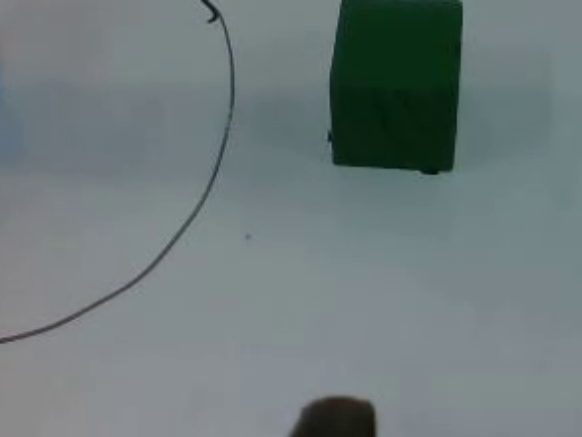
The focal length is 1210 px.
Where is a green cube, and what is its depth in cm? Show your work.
Position in the image: (398, 46)
Opposite edges: (330, 79), (457, 87)
Apparent size = √((457 − 330)² + (87 − 79)²) = 127 px
Actual size ≈ 4.7 cm
Distance from the camera = focal length × actual size / apparent size = 1210 × 4.7 / 127 = 44.8 cm
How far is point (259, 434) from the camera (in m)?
0.41
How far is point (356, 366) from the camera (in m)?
0.43
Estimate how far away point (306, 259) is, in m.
0.46
